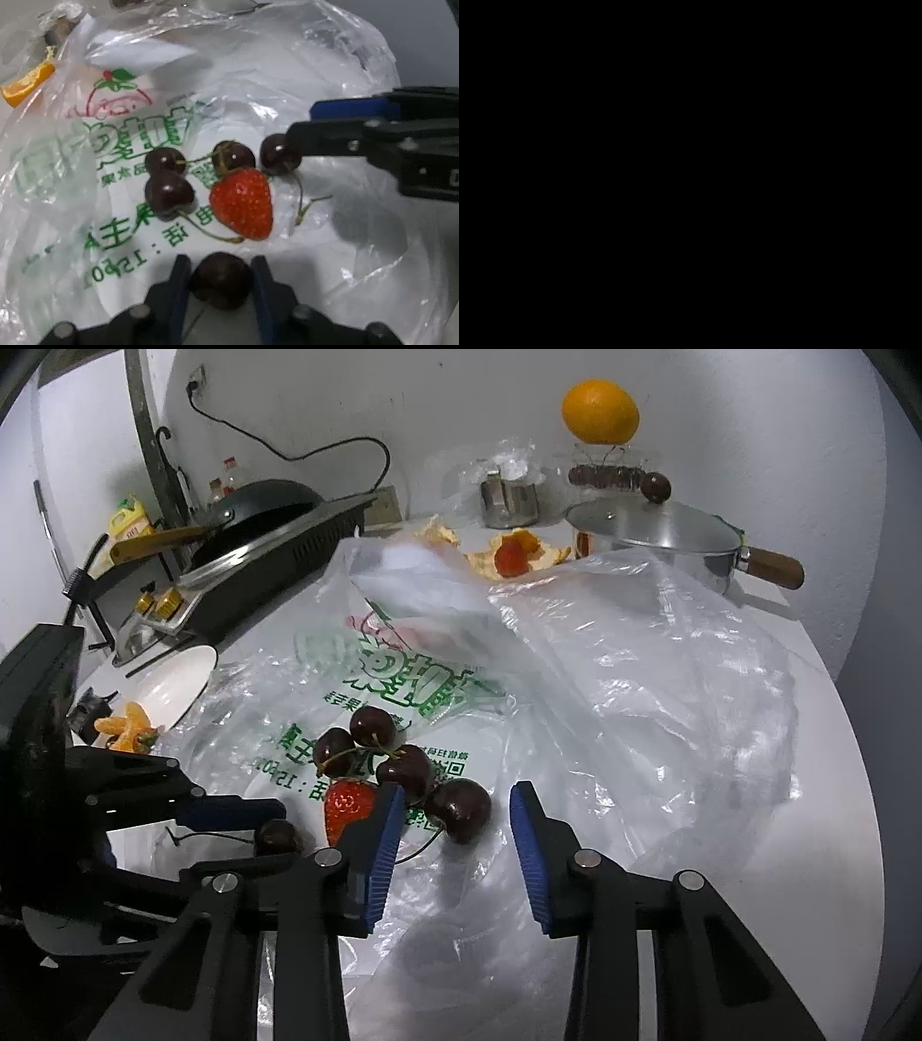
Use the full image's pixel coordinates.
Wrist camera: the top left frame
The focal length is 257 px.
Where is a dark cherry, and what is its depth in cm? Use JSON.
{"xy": [222, 280], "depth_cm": 10.7}
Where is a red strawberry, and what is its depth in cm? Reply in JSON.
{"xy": [242, 203], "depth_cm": 13.0}
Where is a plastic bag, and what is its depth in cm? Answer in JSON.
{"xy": [304, 67], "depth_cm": 16.9}
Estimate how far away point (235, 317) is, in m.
0.118
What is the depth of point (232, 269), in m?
0.110
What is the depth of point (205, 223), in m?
0.152
